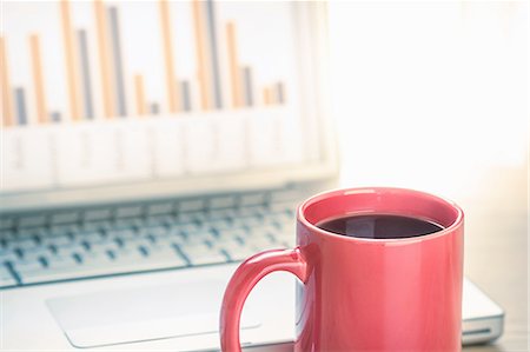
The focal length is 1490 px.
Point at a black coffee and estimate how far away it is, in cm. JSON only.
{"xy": [379, 226], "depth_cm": 73.1}
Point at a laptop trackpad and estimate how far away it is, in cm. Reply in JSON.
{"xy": [141, 314], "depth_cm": 80.0}
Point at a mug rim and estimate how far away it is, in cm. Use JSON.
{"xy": [378, 240], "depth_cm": 68.6}
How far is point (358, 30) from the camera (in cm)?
107.9
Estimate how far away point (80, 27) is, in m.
0.954
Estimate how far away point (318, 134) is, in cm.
98.7
